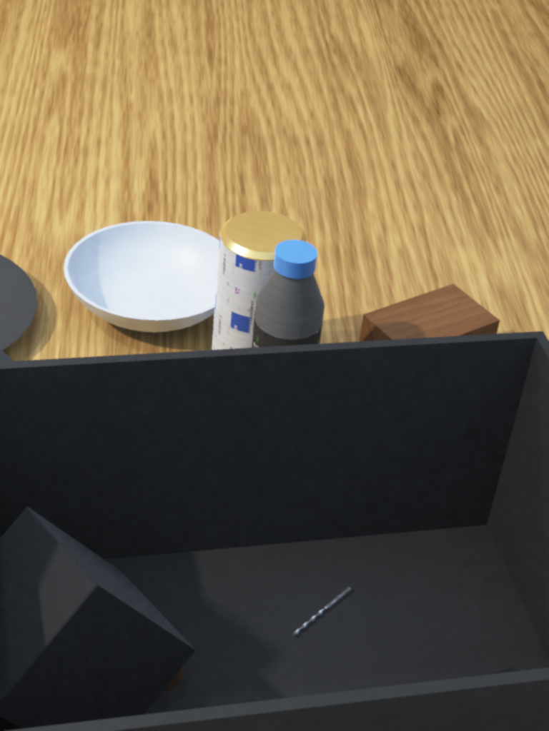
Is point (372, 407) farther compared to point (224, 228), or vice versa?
point (224, 228)

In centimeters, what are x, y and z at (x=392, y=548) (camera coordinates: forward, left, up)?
(87.4, -8.1, -12.6)

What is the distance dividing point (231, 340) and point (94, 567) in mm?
323

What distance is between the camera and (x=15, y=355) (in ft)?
3.312

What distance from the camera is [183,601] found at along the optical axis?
2.694ft

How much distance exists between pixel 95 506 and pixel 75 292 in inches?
10.23

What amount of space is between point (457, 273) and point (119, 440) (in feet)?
1.567

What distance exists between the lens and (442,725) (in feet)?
1.943

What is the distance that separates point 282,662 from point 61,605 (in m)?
0.188

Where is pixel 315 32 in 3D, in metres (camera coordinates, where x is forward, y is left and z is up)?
(1.553, -0.050, 0.408)

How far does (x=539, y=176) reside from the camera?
1.314 m

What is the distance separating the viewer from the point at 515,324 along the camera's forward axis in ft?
3.616

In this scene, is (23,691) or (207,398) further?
(207,398)

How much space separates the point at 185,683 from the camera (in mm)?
771

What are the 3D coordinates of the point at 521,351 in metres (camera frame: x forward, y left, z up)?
(0.802, -0.156, 0.009)

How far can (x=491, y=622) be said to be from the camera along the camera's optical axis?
32.66 inches

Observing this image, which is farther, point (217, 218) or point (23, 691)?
point (217, 218)

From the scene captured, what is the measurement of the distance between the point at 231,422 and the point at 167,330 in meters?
0.247

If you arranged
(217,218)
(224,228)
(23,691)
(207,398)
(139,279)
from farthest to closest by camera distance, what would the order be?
(217,218), (139,279), (224,228), (207,398), (23,691)

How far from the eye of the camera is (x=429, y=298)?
3.338ft

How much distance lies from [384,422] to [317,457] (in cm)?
5.0

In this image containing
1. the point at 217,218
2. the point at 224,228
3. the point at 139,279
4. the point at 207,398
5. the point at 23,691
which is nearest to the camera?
the point at 23,691

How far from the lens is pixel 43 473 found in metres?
0.785
